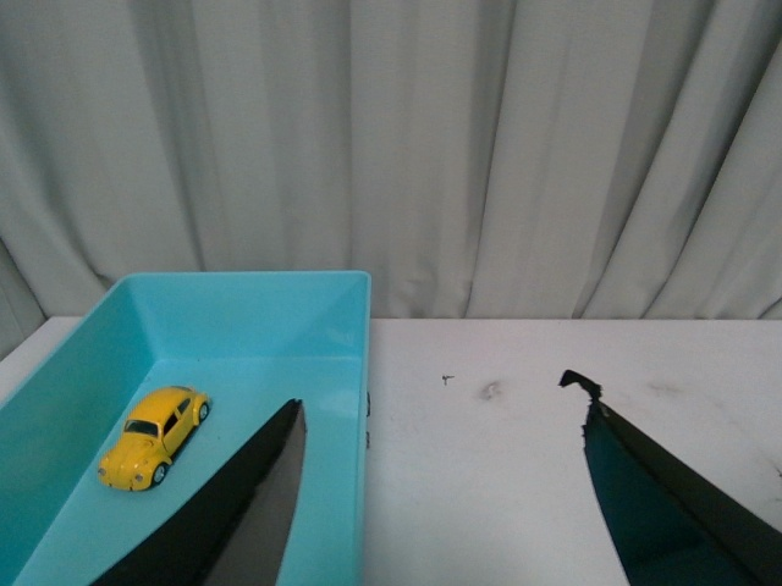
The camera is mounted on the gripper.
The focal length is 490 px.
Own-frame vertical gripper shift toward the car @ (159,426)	Down.
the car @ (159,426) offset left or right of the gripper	0.191 meters left.
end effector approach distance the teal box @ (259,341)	0.341 meters.
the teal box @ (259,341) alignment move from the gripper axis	0.145 meters left, then 0.221 meters down.
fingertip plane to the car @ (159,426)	0.204 meters.
